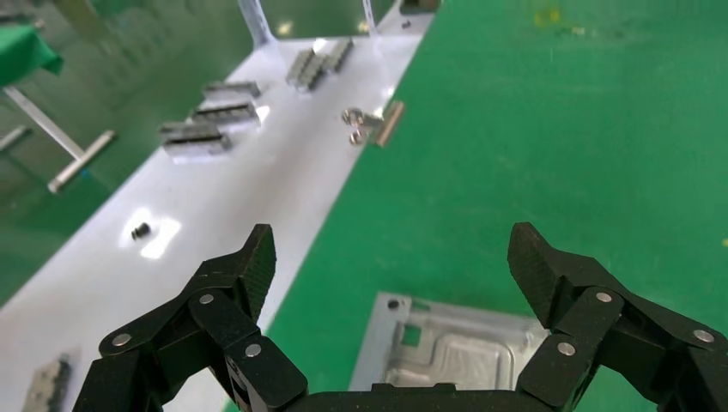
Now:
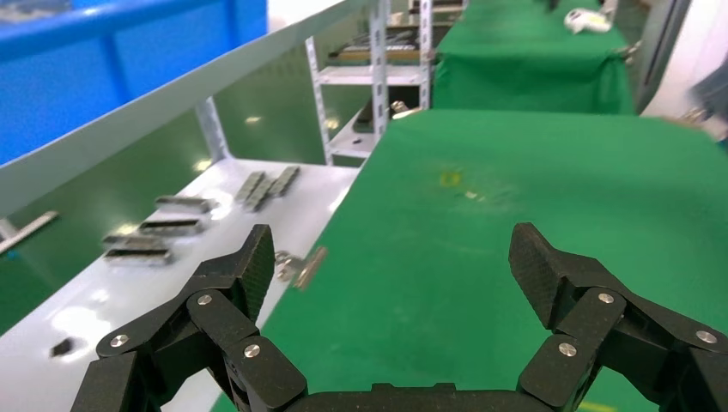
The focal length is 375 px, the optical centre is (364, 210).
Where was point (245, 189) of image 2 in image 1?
[295, 68]
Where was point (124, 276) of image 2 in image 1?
[185, 163]
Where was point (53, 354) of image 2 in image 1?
[134, 236]
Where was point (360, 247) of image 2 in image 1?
[443, 99]
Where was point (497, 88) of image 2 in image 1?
out of view
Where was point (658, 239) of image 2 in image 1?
out of view
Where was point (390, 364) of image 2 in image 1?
[502, 214]
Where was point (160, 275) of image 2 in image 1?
[220, 160]
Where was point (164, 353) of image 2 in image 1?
on the gripper
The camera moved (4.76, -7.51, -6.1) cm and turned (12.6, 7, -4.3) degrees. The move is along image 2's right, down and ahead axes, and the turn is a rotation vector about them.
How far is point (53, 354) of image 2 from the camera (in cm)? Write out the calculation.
Match in image 1: (134, 236)
Lens distortion: small
Corrected for the turn = (134, 236) rotated by (-12.6, -7, 4.3) degrees = (50, 306)
Parallax in y = 306 - 354 = -48 px
Pixels from centre = 306 - 210 = 96 px
Depth = (focal length * move down - pixels from centre * move ahead) / parallax = (375 * (-7.51) - 96 * (-6.1)) / (-48) = (-2816.25 - (-585.6)) / (-48) = -2230.65 / (-48) = 46.5 cm
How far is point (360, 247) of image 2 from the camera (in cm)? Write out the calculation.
Match in image 1: (443, 99)
Lens distortion: small
Corrected for the turn = (443, 99) rotated by (-12.6, -7, 4.3) degrees = (399, 190)
Parallax in y = 190 - 247 = -57 px
Pixels from centre = 190 - 210 = -20 px
Depth = (focal length * move down - pixels from centre * move ahead) / parallax = (375 * (-7.51) - (-20) * (-6.1)) / (-57) = (-2816.25 - 122) / (-57) = -2938.25 / (-57) = 51.5 cm
